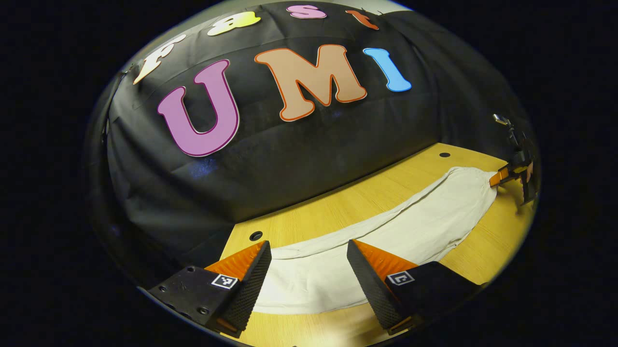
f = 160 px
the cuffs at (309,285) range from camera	23 cm
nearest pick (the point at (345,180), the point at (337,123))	the point at (337,123)
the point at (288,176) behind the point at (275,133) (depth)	7 cm
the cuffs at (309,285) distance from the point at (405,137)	67 cm
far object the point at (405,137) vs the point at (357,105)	the point at (405,137)
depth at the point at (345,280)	22 cm
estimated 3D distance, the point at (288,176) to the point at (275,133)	16 cm
